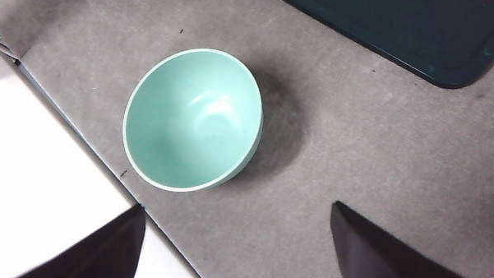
tool tip to the bowl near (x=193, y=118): 23.5cm
